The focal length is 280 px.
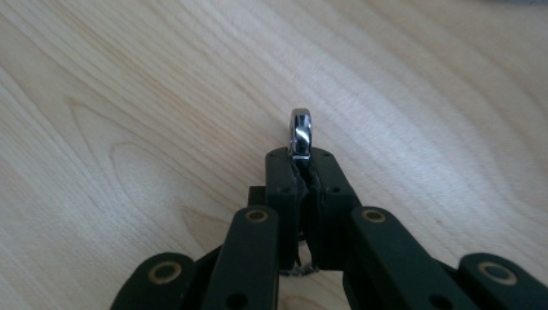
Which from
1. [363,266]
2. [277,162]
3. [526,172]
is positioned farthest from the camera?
[526,172]

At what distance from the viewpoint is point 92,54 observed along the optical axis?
0.418 ft

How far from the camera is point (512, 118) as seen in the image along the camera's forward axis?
0.379ft

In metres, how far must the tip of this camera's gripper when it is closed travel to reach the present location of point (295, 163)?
0.021

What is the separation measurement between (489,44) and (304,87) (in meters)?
0.080

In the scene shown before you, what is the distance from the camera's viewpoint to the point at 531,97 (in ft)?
0.380

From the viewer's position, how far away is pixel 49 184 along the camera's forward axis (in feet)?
0.410

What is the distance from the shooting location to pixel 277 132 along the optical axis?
0.121 metres

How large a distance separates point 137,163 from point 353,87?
10.0cm

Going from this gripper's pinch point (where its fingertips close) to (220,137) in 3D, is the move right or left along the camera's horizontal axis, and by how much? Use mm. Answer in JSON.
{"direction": "left", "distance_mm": 32}

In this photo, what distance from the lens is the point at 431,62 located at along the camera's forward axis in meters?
0.119

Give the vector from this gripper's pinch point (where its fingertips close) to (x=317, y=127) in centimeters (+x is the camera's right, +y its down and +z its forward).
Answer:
(1.0, -2.0, 0.7)

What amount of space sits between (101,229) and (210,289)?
9.6 cm

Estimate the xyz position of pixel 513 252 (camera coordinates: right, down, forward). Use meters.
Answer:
(0.097, 0.039, 0.112)

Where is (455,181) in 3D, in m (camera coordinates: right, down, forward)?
(0.076, 0.011, 0.115)

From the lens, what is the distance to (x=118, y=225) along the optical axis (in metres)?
0.122

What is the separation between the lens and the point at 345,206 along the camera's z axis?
0.256ft

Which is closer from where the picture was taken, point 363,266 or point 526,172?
point 363,266

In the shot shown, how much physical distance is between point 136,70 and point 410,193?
13.1 centimetres

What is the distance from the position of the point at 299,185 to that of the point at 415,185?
0.057 meters

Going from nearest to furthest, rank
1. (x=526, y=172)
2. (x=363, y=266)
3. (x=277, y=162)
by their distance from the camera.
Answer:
(x=363, y=266), (x=277, y=162), (x=526, y=172)

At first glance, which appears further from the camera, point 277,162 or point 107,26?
point 107,26

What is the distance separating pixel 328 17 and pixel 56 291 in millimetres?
169

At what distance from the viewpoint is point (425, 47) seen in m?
0.119

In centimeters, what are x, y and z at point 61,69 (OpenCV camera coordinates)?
(-9.7, -4.0, 12.8)

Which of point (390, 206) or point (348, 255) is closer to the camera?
point (348, 255)

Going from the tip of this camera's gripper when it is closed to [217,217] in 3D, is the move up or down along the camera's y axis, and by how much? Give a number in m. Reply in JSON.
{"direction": "down", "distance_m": 0.018}
